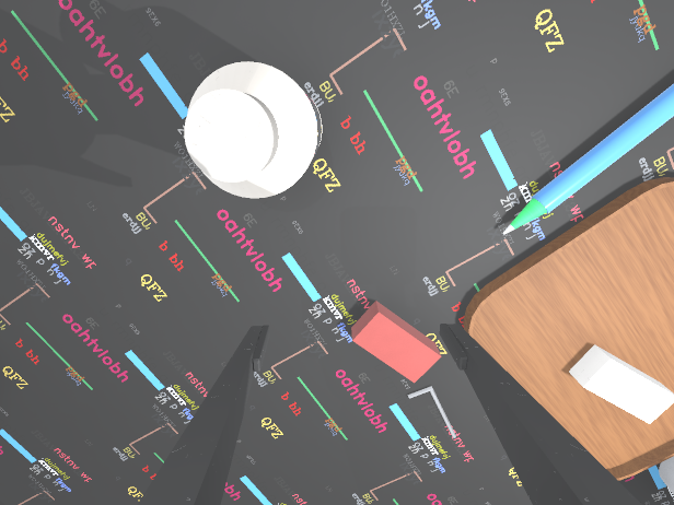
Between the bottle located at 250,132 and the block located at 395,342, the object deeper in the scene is the block.
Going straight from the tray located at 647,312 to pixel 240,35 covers 33 cm.
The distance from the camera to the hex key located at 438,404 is 30 cm.
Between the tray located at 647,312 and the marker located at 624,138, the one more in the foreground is the marker.
